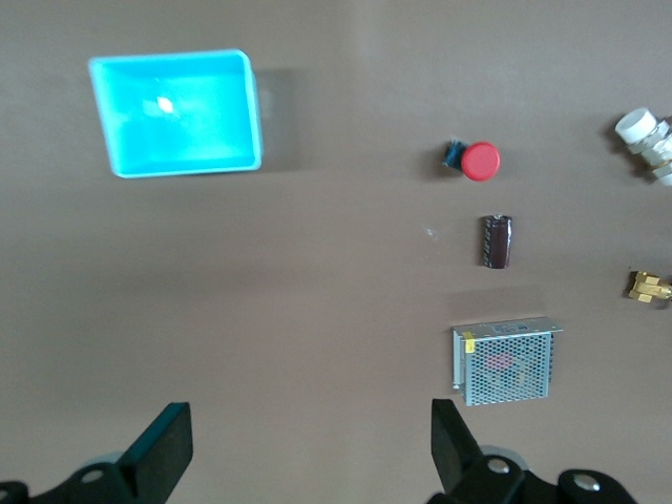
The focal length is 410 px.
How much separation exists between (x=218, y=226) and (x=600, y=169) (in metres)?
0.463

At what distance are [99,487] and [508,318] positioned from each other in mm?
526

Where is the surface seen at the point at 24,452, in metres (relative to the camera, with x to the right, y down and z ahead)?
(-0.451, 0.280, 0.580)

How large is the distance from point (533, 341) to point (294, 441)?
359mm

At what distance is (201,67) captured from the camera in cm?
41.2

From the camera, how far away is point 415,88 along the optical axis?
45.2 cm

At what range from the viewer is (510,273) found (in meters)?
0.520

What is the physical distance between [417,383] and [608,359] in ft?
0.883

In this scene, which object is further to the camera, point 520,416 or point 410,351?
point 520,416

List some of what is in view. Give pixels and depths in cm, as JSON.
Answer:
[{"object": "red button", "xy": [482, 160], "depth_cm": 40.2}, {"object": "cyan box", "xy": [173, 110], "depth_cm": 45.2}]

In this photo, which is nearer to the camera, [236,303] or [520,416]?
[236,303]

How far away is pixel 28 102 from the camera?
0.444 meters

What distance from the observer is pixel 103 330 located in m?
0.527

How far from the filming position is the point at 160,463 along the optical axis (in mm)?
123

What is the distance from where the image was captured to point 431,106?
45.8 centimetres

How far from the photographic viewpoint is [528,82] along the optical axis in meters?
0.453

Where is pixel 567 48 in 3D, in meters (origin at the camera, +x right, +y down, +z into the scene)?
(0.251, -0.229, 0.444)

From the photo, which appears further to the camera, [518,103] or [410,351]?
[410,351]
